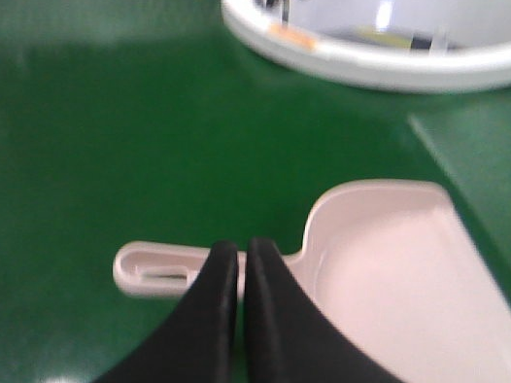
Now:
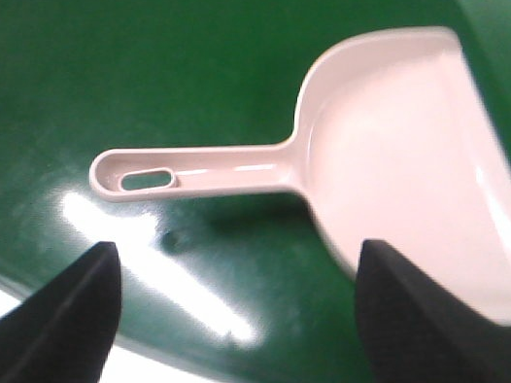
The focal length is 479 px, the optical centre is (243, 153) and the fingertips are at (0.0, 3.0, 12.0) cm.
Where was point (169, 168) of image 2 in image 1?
[186, 267]
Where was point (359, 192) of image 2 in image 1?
[367, 325]
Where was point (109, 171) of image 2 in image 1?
[133, 264]
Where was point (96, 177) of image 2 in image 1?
[122, 265]
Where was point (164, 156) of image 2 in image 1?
[183, 258]
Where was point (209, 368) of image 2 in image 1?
out of view
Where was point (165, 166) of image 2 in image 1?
[183, 265]
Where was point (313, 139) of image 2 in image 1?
[321, 269]
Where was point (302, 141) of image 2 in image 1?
[311, 264]
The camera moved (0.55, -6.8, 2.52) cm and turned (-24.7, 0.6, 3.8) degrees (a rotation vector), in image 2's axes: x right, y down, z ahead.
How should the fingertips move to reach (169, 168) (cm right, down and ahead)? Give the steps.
In image 1: (186, 267)
Lens distortion: small
With the camera's turn undone = (186, 267) rotated by (24.7, -0.6, -3.8) degrees = (182, 61)
Shift in y = 61 - 168 = -107 px
Pixels from centre = 61 - 153 = -92 px
Depth = (focal length * move down - pixels from centre * move ahead) / shift = (479 * (-6.8) - (-92) * 2.52) / (-107) = (-3257.2 - (-231.84)) / (-107) = -3025.36 / (-107) = 28.3 cm
Right of the camera = (x - centre x) * depth / focal length = (169 - 243) * 28.3 / 479 = -4.4 cm
Down from the camera = (y - centre y) * depth / focal length = (168 - 153) * 28.3 / 479 = 0.9 cm
Offset = (right, down, depth) - fingertips = (-4.4, 0.9, 28.3) - (0.0, 3.0, 12.0) = (-4.4, -2.1, 16.3) cm
If I closed now, would that point be between the fingertips? no
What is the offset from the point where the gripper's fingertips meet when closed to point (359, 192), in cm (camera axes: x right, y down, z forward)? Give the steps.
In image 1: (367, 325)
Lens distortion: small
With the camera's turn undone = (367, 325) rotated by (24.7, -0.6, -3.8) degrees = (359, 104)
Shift in y = 104 - 192 = -88 px
Pixels from centre = 104 - 153 = -49 px
Depth = (focal length * move down - pixels from centre * move ahead) / shift = (479 * (-6.8) - (-49) * 2.52) / (-88) = (-3257.2 - (-123.48)) / (-88) = -3133.72 / (-88) = 35.6 cm
Right of the camera = (x - centre x) * depth / focal length = (359 - 243) * 35.6 / 479 = 8.6 cm
Down from the camera = (y - centre y) * depth / focal length = (192 - 153) * 35.6 / 479 = 2.9 cm
Offset = (right, down, depth) - fingertips = (8.6, 2.9, 35.6) - (0.0, 3.0, 12.0) = (8.6, -0.1, 23.6) cm
If I closed now, would that point be between the fingertips? no
